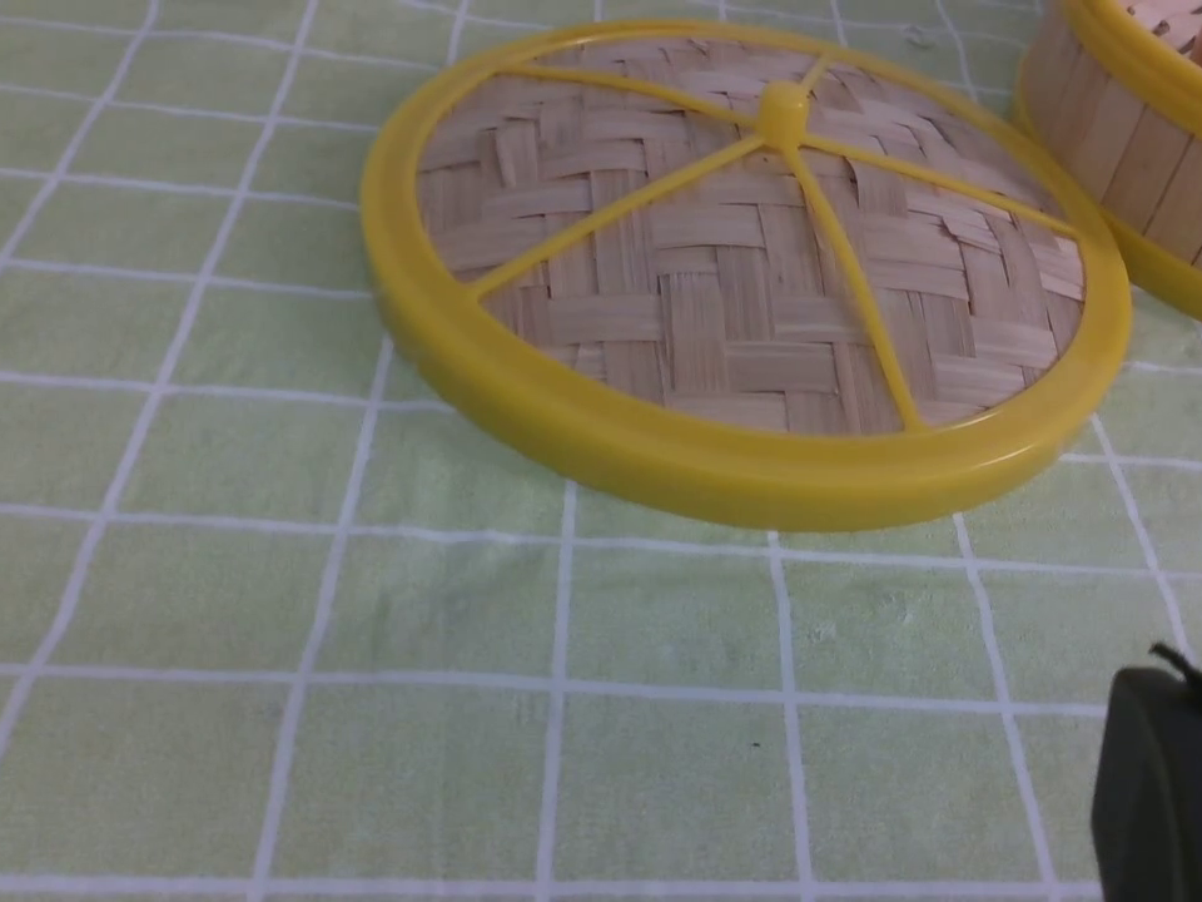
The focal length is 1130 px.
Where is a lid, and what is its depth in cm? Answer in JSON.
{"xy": [740, 227], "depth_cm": 31.9}
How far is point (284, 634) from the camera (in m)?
0.243
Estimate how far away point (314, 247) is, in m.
0.330
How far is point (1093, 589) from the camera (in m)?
0.291
